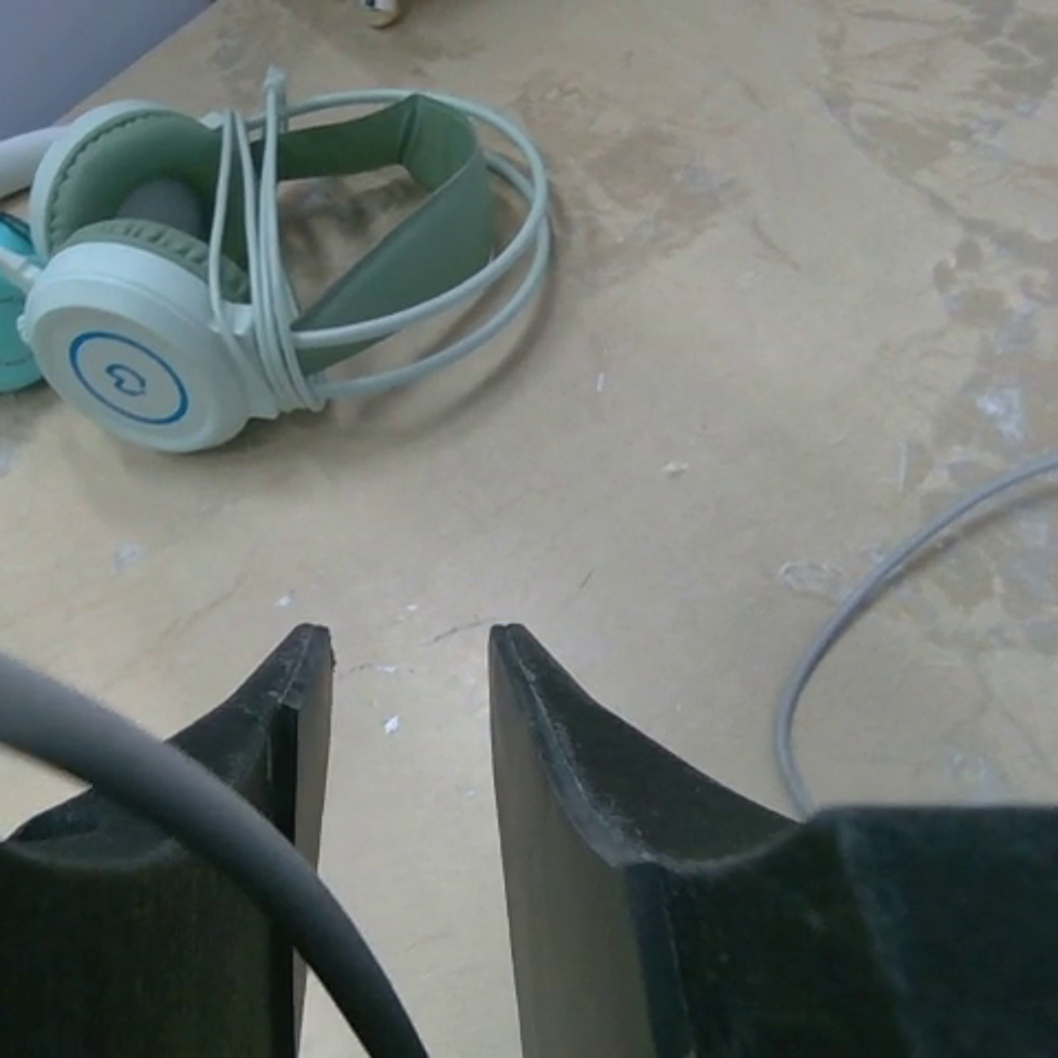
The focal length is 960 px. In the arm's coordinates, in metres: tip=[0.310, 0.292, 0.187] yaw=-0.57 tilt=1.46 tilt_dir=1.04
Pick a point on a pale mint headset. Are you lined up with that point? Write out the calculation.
Pale mint headset: pixel (170, 336)
Spot straight below the gripper: (602, 885)
Error right in the image ≈ -0.128 m
Error up in the image ≈ 0.188 m
Image right, in the arm's axes = (cos(yaw), sin(yaw)) = (cos(-0.57), sin(-0.57)) = (0.842, -0.540)
Image up, in the arm's axes = (-sin(yaw), cos(yaw)) = (0.540, 0.842)
Move = error right * image right + error up * image up = -0.128 * (0.842, -0.540) + 0.188 * (0.540, 0.842) = (-0.006, 0.227) m
Goal = tip + move = (0.310, 0.292) + (-0.006, 0.227) = (0.304, 0.519) m
Length of the move = sqrt((-0.006)^2 + 0.227^2) = 0.227 m
Lined up (within 0.02 m)? 0.227 >= 0.02, so no
